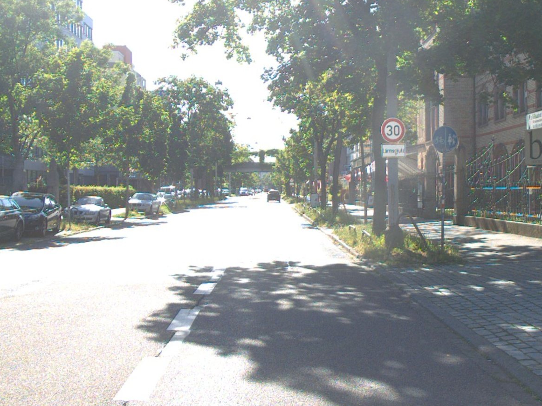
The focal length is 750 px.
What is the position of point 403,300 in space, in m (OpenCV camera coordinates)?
(1.90, 1.33, 10.78)

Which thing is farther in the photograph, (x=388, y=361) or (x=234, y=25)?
(x=234, y=25)

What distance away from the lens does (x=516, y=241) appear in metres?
18.6

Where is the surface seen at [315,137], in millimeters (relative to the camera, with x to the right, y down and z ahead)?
(2833, -3982, 48069)

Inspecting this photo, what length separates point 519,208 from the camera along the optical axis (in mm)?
21774

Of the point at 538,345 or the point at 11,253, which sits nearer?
the point at 538,345

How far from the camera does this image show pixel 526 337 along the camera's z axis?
7.76 metres

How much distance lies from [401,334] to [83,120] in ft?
87.9

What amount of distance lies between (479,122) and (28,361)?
43.1m

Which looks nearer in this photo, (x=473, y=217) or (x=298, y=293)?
(x=298, y=293)

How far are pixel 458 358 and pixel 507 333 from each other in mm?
1146

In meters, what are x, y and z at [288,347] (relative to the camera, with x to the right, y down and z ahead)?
(0.17, 1.37, 7.52)

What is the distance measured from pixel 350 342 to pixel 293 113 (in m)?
40.9

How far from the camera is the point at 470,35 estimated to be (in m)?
15.8

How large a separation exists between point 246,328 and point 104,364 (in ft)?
7.03

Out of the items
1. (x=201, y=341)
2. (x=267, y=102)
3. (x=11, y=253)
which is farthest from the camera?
(x=267, y=102)

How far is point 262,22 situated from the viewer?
25.8 meters

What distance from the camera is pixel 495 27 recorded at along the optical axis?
16339mm

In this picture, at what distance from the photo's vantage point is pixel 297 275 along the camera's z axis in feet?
46.0

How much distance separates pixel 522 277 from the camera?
12097 millimetres

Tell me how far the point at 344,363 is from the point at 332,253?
12.5 meters

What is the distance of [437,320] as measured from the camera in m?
9.14

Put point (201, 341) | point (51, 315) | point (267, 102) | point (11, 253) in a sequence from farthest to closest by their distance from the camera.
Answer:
point (267, 102)
point (11, 253)
point (51, 315)
point (201, 341)
